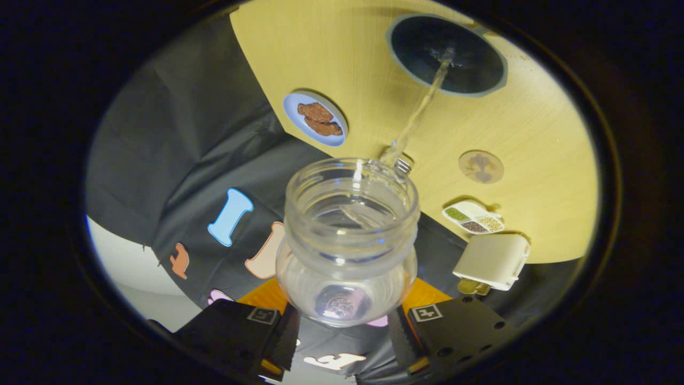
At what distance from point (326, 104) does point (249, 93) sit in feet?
2.54

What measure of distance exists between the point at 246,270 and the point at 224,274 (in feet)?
0.51

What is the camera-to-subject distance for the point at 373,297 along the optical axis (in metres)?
0.08

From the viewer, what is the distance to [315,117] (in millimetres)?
380

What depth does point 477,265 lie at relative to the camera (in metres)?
0.32

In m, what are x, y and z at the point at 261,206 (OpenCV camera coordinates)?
(-0.360, 0.035, 0.682)

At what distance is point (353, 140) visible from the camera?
0.42 m

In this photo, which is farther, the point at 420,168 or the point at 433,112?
the point at 420,168

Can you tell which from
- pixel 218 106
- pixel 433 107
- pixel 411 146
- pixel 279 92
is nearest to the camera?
pixel 433 107

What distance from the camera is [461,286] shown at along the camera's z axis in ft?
1.17

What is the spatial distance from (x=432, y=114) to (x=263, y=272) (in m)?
0.81

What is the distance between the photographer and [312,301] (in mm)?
81

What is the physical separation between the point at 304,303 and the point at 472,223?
1.439 feet

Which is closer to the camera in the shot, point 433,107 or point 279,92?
point 433,107

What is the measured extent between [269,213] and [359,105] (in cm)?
59.0

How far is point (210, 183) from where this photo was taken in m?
0.70

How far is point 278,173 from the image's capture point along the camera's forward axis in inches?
27.53

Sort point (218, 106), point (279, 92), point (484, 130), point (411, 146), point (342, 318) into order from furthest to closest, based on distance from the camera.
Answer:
point (218, 106) > point (279, 92) > point (411, 146) > point (484, 130) > point (342, 318)

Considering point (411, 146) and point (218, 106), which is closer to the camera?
point (411, 146)

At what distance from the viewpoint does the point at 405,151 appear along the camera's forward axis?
33.1cm

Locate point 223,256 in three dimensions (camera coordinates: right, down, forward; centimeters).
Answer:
(-58.9, 31.5, 64.1)

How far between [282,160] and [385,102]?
22.52 inches

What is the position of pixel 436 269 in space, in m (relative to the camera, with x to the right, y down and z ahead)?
(0.383, 0.342, 0.617)
